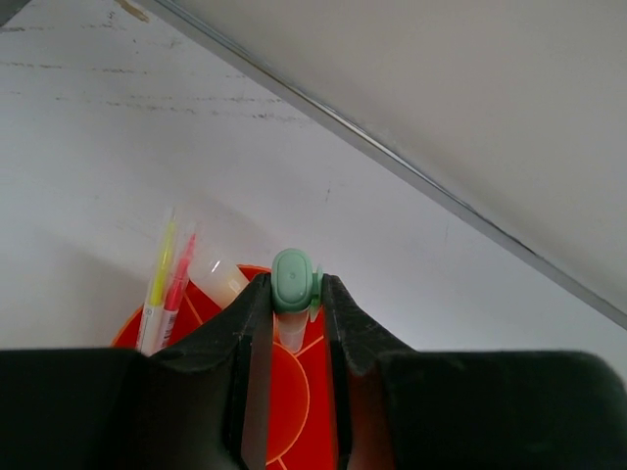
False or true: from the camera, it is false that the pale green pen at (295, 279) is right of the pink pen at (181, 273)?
false
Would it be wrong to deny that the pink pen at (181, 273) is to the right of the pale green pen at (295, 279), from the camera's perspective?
no
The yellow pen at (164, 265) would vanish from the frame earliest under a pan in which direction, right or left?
right
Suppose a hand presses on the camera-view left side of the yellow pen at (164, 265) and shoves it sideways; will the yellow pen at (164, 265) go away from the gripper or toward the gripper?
toward the gripper
